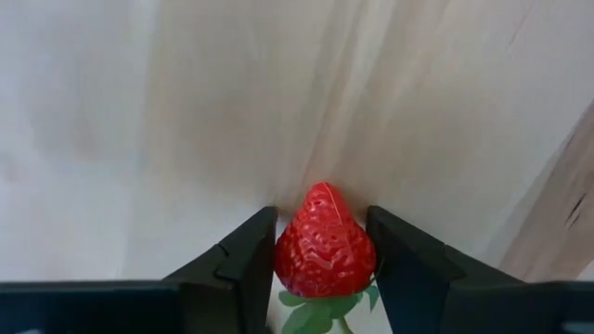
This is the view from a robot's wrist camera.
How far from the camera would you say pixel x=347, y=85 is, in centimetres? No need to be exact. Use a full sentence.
The distance from the camera to pixel x=347, y=85 comes out to 9 centimetres.
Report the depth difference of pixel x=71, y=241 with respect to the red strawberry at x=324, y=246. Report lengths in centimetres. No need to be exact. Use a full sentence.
Relative to the red strawberry at x=324, y=246, pixel x=71, y=241 is further back by 3 centimetres.
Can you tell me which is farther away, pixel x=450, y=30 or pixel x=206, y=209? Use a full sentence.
Of the two, pixel x=450, y=30 and pixel x=206, y=209, the farther is pixel x=206, y=209.
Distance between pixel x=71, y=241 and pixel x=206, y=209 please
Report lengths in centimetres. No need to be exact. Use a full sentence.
The distance separating pixel x=71, y=241 and pixel x=206, y=209 is roughly 6 centimetres.
